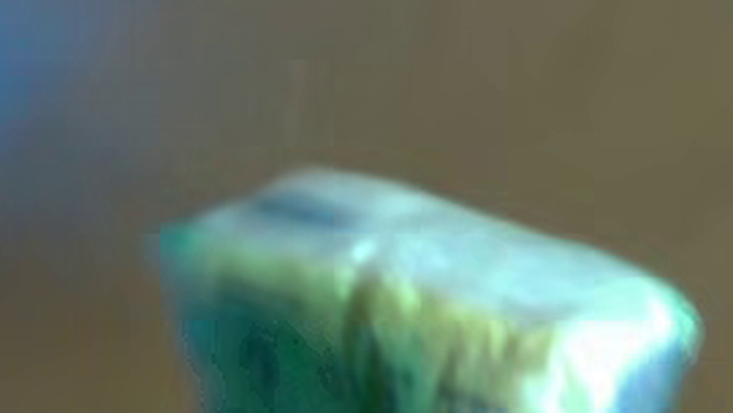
The depth at pixel (403, 42) is 22.6 centimeters.
The distance from pixel (690, 33) to pixel (403, 42) is 7.1 centimeters.
Pixel (595, 1) has a depth from the camera of 21.1 centimeters.
The camera is separated from pixel (123, 172) by 26.7 centimeters.
Judging by eye, pixel (690, 33) is 21.1 centimeters from the camera.
